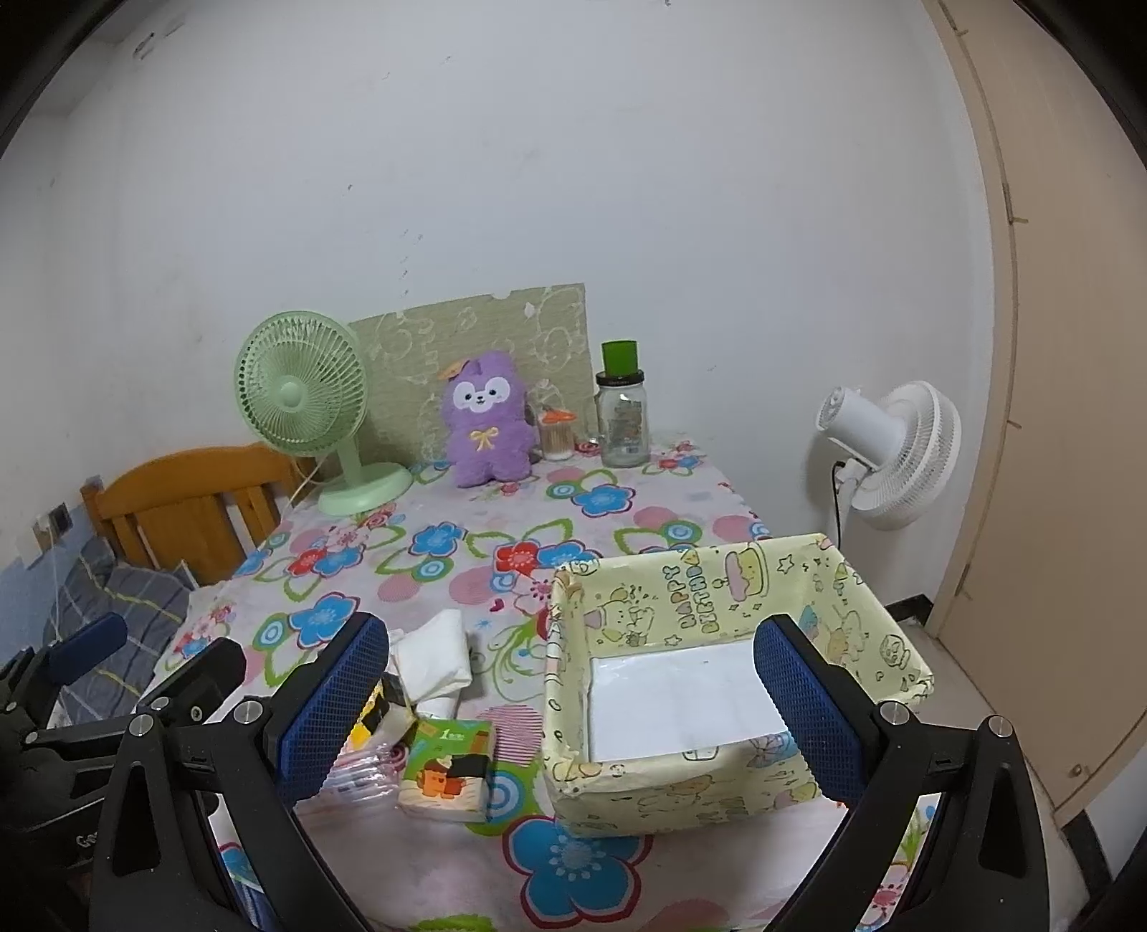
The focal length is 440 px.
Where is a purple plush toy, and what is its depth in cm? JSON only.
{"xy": [484, 402], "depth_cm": 65.8}
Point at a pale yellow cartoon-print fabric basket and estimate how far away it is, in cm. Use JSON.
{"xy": [674, 600], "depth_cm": 29.2}
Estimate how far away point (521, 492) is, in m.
0.630
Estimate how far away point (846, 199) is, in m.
0.602
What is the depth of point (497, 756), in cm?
25.7
